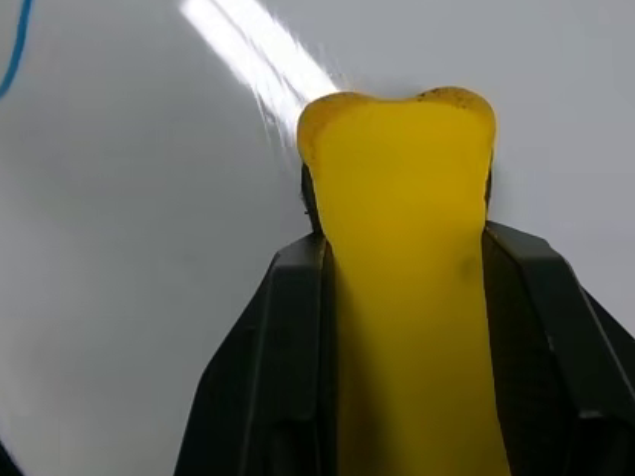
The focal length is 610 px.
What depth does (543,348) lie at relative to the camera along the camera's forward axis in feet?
0.23

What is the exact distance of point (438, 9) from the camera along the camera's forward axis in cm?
13.3

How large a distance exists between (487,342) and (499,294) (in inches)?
0.44

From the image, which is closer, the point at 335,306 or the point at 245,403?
the point at 245,403

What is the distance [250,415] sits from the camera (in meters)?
0.07

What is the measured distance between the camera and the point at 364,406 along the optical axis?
9.3 centimetres

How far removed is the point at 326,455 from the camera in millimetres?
68

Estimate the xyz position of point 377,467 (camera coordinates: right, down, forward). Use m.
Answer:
(0.009, 0.035, 0.093)

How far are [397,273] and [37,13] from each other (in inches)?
4.26

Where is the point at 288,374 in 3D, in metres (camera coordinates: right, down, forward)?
(-0.003, 0.015, 0.067)

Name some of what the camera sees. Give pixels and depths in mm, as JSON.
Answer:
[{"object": "small yellow rectangular eraser", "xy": [406, 290], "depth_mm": 94}]

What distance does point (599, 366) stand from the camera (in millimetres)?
65

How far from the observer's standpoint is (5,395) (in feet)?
0.43

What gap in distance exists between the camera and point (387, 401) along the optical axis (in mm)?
93

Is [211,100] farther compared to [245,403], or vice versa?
[211,100]

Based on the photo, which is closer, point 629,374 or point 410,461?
point 629,374

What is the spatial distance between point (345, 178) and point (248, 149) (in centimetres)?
4.2
